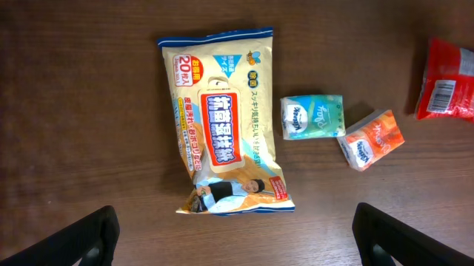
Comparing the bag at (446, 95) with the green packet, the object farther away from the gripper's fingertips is the bag.
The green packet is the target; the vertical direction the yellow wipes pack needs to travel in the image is down.
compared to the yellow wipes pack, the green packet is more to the right in this shot.
